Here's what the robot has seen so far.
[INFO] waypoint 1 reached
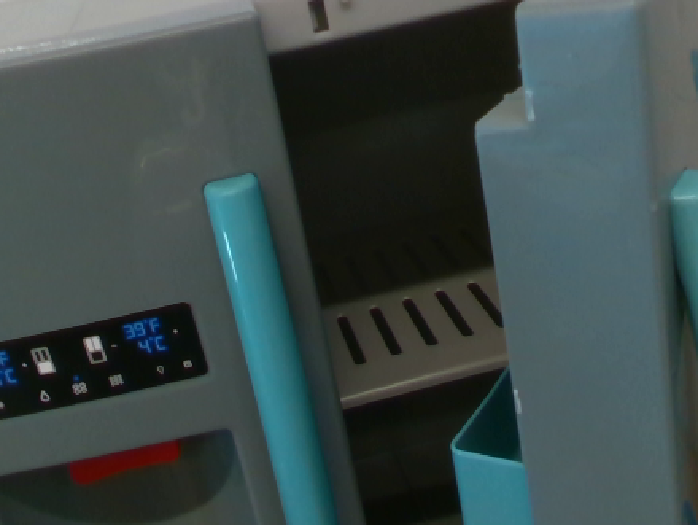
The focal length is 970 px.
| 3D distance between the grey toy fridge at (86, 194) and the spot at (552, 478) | 157 millimeters. |
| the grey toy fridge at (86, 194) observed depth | 288 millimeters. |
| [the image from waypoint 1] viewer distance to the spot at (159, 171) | 288 millimeters. |
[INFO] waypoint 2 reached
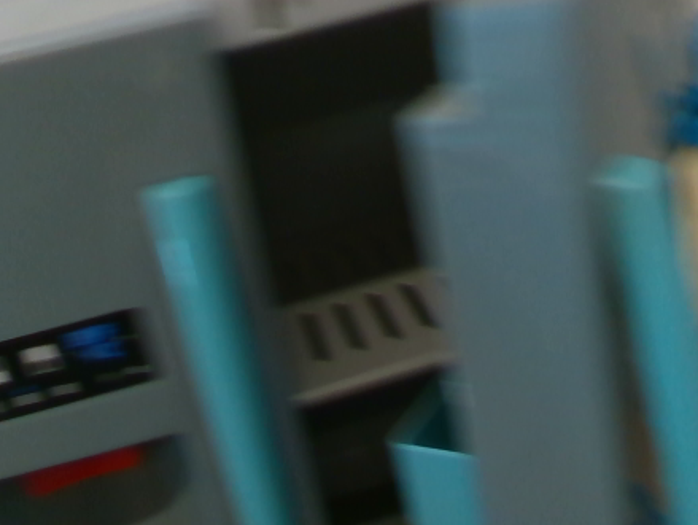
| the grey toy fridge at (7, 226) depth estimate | 274 millimeters. |
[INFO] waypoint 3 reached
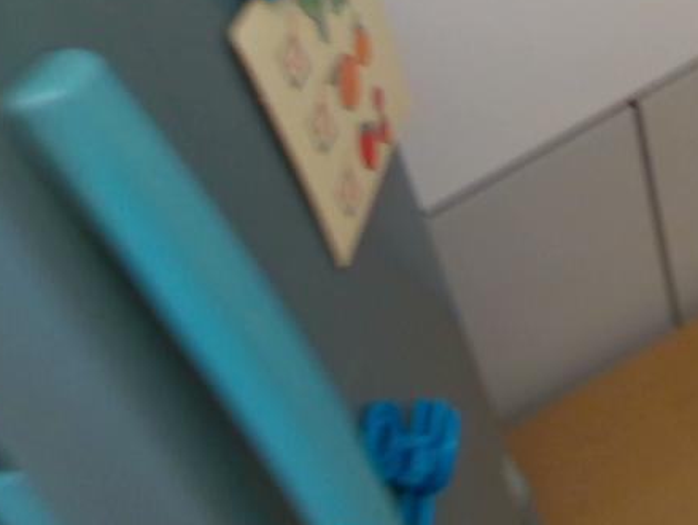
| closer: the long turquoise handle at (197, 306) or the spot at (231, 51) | The long turquoise handle at (197, 306). |
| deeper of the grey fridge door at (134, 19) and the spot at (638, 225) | The spot at (638, 225). |
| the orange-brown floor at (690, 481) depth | 567 millimeters. |
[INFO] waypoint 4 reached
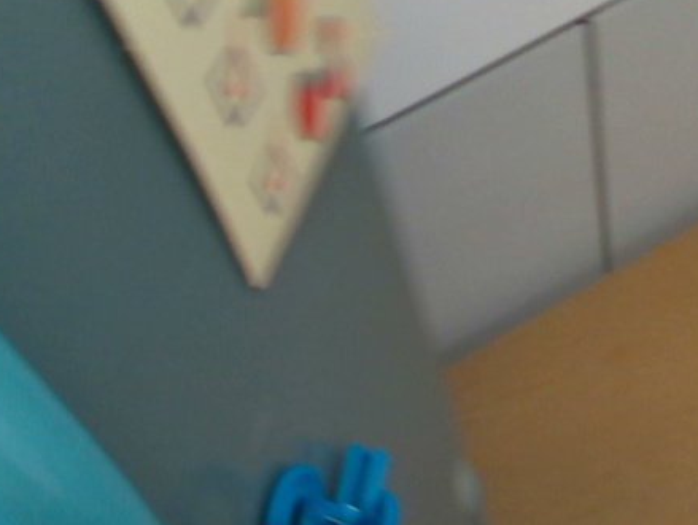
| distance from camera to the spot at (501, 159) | 508 millimeters. |
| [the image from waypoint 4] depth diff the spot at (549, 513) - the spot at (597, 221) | -79 millimeters. |
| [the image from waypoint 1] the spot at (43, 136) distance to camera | 280 millimeters. |
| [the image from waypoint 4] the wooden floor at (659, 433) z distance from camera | 513 millimeters. |
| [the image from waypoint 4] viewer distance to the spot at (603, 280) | 595 millimeters. |
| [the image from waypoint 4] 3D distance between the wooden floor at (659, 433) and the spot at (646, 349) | 57 millimeters. |
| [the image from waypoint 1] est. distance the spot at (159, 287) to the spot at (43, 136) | 58 millimeters. |
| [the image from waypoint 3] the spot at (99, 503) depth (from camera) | 189 millimeters. |
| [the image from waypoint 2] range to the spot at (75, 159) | 273 millimeters. |
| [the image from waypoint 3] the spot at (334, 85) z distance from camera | 275 millimeters. |
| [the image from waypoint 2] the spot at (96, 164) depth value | 275 millimeters. |
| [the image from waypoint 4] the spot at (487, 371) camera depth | 568 millimeters. |
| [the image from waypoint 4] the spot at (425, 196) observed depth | 500 millimeters. |
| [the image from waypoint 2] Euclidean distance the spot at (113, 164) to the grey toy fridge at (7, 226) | 35 millimeters. |
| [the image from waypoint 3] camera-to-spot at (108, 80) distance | 162 millimeters. |
